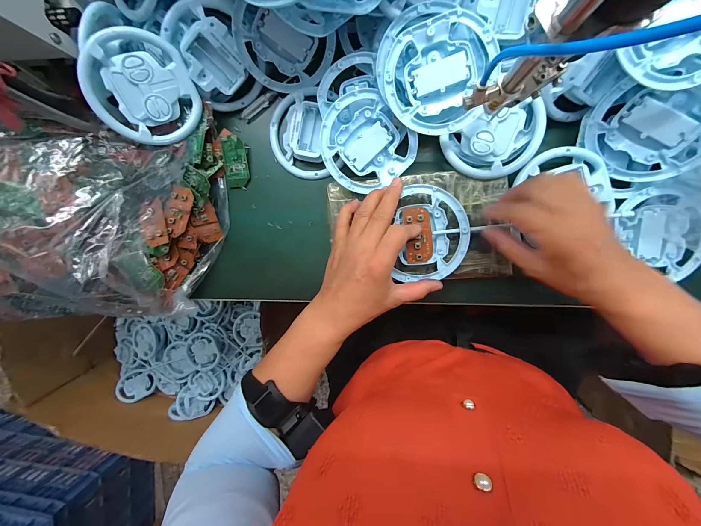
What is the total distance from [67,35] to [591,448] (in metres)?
0.55

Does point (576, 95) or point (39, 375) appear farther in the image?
point (39, 375)

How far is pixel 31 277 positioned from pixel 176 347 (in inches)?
24.05

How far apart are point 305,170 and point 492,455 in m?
0.33

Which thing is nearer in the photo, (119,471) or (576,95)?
(576,95)

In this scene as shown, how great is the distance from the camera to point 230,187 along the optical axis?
0.39 meters

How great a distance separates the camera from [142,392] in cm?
91.2

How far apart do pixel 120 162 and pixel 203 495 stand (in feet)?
1.12

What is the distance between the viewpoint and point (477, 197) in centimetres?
33.3

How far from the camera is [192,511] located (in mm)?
253

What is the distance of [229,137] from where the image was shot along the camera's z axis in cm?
36.4

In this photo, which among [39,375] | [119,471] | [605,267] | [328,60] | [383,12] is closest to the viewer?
[605,267]

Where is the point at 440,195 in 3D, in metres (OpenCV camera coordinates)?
(0.097, -0.073, 0.320)

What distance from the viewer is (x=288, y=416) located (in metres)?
0.30

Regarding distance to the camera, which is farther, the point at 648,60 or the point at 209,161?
the point at 209,161

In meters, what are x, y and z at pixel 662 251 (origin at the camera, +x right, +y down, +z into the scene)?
(0.343, -0.013, 0.328)

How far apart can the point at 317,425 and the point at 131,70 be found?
39.7 centimetres

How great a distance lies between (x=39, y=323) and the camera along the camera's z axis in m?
0.77

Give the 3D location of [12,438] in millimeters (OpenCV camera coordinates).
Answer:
(-1269, 658, 1121)

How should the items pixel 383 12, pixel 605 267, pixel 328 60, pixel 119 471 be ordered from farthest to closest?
pixel 119 471 → pixel 328 60 → pixel 383 12 → pixel 605 267

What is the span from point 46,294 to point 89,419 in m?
0.68

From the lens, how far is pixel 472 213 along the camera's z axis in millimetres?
335

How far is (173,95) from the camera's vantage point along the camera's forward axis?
32.6cm
